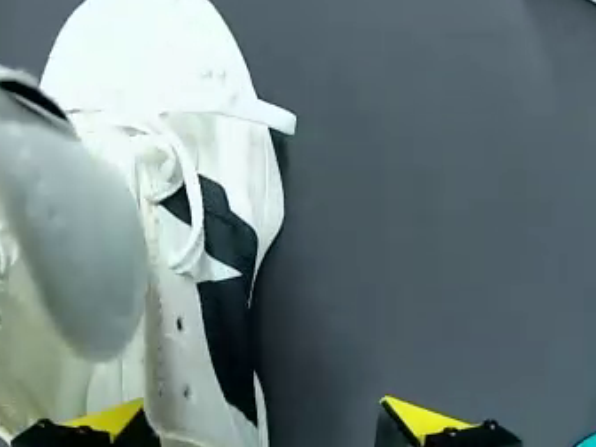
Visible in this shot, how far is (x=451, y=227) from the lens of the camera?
0.656 ft

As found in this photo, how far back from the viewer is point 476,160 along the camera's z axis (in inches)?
8.09

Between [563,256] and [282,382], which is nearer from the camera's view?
[282,382]

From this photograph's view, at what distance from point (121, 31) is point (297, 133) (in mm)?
117

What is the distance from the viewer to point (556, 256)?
0.210 m

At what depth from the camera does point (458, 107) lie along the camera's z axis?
0.677 ft

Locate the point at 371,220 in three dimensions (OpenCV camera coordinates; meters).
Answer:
(0.039, -0.002, 0.194)

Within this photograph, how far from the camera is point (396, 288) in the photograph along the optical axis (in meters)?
0.194

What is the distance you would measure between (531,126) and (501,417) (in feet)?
0.644

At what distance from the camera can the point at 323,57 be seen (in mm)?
198

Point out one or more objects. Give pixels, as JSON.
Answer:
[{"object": "shoe", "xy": [164, 238]}]

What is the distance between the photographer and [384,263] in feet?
0.635

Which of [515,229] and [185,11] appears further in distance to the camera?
[515,229]

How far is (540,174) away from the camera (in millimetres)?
212

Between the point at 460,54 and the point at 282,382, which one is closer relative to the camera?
the point at 282,382

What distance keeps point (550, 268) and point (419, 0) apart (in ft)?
0.648

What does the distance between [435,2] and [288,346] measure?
0.241 metres

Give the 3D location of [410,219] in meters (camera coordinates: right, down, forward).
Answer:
(0.061, -0.003, 0.197)
